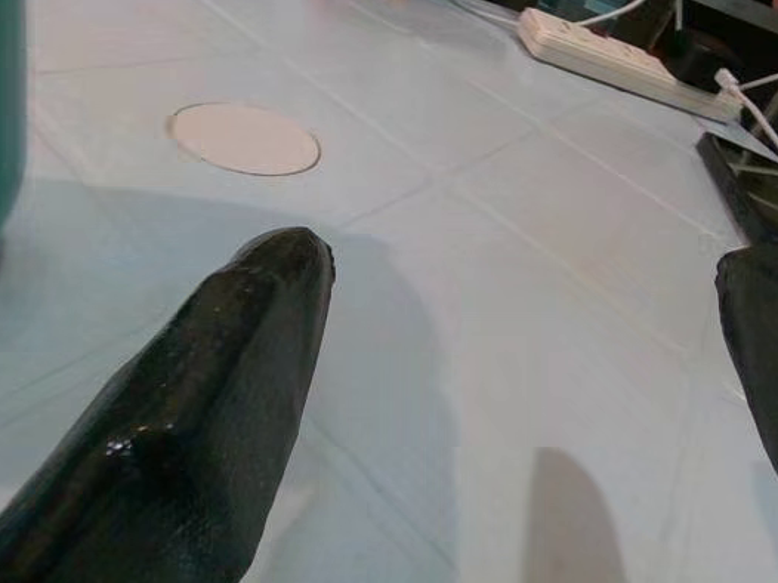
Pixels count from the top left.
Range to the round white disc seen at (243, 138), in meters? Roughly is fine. 0.21 meters.
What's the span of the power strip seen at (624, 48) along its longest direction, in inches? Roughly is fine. 8 inches.
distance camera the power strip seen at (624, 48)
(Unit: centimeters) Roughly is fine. 50 centimeters.
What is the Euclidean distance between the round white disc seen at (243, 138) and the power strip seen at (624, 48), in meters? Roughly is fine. 0.38 meters.
